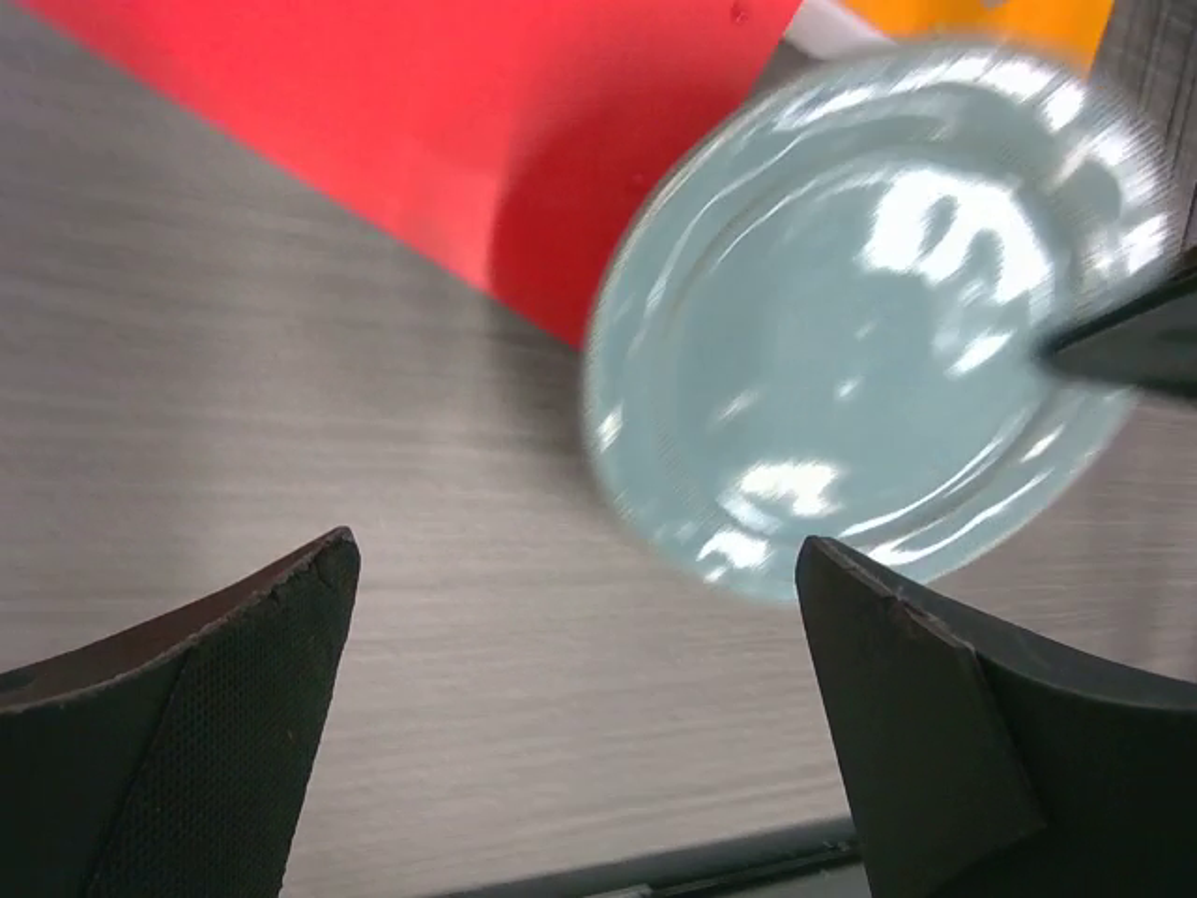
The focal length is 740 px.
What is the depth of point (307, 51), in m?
0.269
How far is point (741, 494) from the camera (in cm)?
28.6
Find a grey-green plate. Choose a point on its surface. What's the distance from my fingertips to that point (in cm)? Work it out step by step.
Where the fingertips would meet: at (583, 543), depth ≈ 14.9 cm
Grey-green plate: at (829, 300), depth ≈ 26.3 cm
Ahead = object depth - fingertip depth = 26.3 - 14.9 = 11.4 cm
Right of the fingertips ≈ 8.5 cm
Down from the fingertips ≈ -7.3 cm
Straight-line distance = sqrt(ahead^2 + right^2 + down^2) = sqrt(11.4^2 + 8.5^2 + (-7.3)^2) = 16.0 cm
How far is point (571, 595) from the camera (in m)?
0.361
